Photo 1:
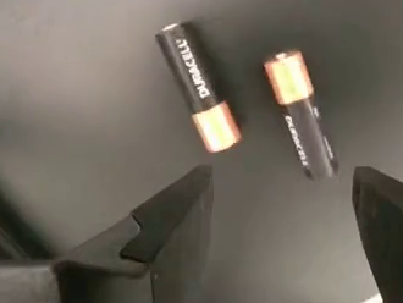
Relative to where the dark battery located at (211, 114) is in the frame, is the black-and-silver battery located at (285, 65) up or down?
up
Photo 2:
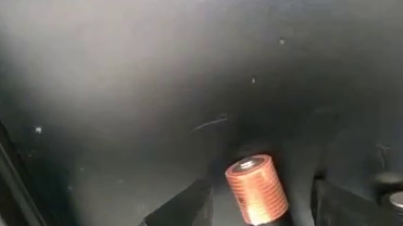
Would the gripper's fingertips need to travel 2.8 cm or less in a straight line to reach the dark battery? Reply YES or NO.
YES
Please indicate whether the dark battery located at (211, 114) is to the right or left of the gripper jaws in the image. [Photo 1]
left
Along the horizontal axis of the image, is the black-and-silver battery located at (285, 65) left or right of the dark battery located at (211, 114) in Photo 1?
right
